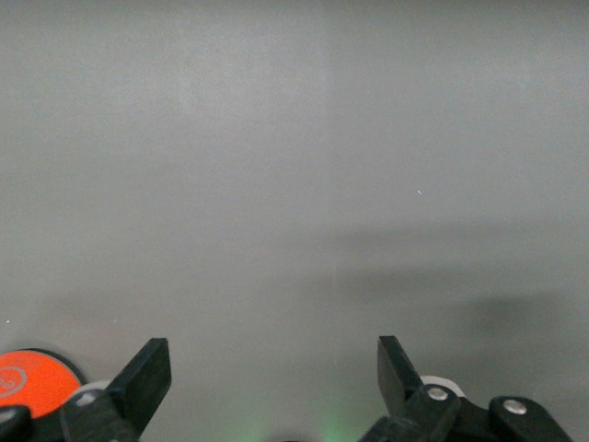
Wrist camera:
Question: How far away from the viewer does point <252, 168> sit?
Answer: 21.4 in

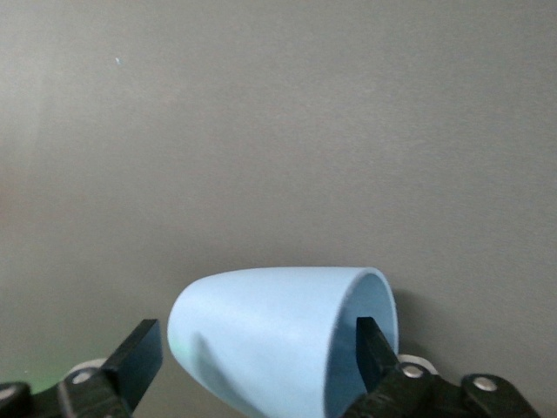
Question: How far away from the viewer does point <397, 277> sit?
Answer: 6.9 in

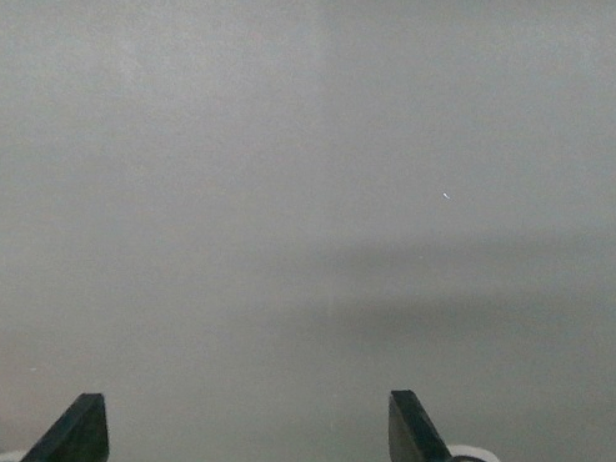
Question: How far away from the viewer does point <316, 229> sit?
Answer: 22.1 in

